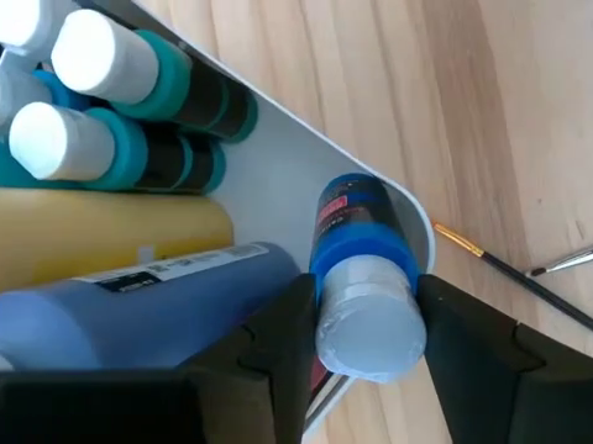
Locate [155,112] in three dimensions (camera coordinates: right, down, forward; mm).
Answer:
(-54, -42, 158)

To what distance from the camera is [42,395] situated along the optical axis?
0.122 feet

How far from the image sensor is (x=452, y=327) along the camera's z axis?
0.08 m

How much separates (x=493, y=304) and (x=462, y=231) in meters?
0.04

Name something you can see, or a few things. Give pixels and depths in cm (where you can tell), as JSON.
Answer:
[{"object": "blue bottle", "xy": [358, 278], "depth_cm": 9.5}, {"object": "tray", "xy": [397, 202]}]

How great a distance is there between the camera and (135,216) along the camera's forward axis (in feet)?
0.55

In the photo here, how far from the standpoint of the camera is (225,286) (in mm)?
148

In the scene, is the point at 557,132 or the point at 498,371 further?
the point at 557,132

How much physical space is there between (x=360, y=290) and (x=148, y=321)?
0.203 feet

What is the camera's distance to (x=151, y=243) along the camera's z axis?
0.17m

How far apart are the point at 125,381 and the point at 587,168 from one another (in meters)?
0.20

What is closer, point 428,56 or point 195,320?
point 195,320

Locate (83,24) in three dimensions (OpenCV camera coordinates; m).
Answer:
(-0.068, -0.064, 0.134)

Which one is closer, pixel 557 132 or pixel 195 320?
pixel 195 320

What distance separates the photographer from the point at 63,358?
0.10m

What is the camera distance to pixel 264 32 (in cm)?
22.3

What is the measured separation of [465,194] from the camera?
7.43 inches

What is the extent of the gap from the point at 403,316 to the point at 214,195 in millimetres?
164
